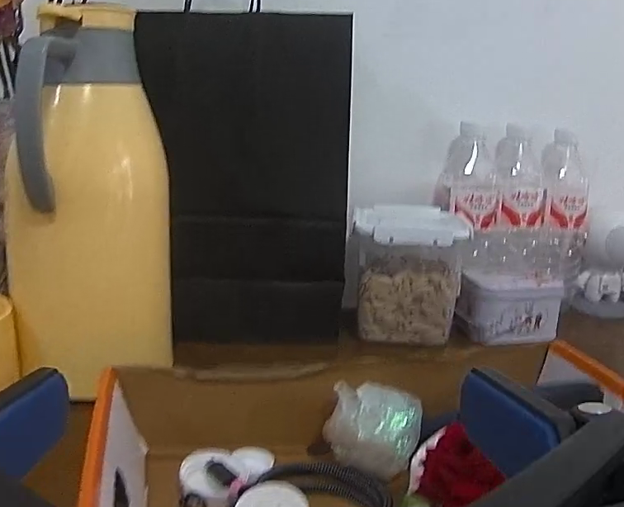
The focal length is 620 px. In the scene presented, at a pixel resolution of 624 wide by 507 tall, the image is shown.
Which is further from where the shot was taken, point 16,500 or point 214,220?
point 214,220

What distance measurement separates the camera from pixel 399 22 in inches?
26.45

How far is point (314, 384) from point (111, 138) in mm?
232

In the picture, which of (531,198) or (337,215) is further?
(531,198)

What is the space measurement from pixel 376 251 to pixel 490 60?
29.0 cm

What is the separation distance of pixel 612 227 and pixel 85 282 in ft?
1.980

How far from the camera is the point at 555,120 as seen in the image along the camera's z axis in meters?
0.721

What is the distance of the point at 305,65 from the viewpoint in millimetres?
562

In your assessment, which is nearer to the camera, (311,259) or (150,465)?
(150,465)

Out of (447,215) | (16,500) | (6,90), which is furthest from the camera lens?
(447,215)

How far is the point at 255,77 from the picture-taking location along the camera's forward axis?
1.858ft

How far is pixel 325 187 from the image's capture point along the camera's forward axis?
0.591 meters

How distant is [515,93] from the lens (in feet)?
2.318

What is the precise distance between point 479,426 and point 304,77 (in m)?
0.479

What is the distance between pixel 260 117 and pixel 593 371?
37.1 cm

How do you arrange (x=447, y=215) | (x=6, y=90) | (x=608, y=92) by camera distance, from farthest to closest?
(x=608, y=92), (x=447, y=215), (x=6, y=90)

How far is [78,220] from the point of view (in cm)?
43.0

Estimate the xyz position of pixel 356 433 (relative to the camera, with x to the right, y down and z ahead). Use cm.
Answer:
(2.8, 10.9, 36.0)

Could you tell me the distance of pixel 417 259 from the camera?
600 mm

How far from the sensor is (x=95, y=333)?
17.89 inches

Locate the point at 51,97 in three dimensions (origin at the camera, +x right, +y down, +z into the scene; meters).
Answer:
(-0.194, -0.116, 0.421)

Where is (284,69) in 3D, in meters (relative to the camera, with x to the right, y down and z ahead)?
(-0.025, -0.173, 0.564)

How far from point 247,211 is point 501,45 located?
1.227 feet
